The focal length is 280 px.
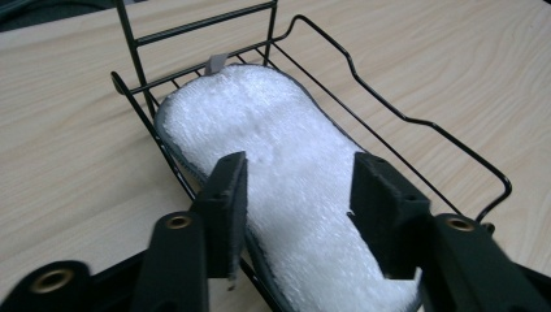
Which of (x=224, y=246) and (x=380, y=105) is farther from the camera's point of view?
(x=380, y=105)

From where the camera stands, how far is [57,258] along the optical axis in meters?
0.15

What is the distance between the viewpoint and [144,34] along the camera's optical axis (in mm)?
252

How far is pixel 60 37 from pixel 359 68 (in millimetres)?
266

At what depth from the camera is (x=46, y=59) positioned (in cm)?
21.9

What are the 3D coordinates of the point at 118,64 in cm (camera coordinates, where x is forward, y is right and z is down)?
(22.8, -12.8, -7.5)

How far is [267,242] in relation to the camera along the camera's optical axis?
0.398 ft

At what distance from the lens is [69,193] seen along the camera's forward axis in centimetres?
16.9

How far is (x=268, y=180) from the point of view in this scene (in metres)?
0.14

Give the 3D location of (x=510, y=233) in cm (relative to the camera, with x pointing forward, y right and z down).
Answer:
(20.6, 17.3, 5.7)

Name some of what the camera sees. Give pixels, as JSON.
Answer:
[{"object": "basket", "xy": [404, 117]}]

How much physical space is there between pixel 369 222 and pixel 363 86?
0.18 m

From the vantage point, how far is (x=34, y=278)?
0.05 m

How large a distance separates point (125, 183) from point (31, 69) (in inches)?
4.98

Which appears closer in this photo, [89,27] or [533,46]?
[89,27]

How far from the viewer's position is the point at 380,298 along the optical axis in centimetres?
11.6

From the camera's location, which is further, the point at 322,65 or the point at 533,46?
the point at 533,46

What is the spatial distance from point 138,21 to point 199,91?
0.522ft
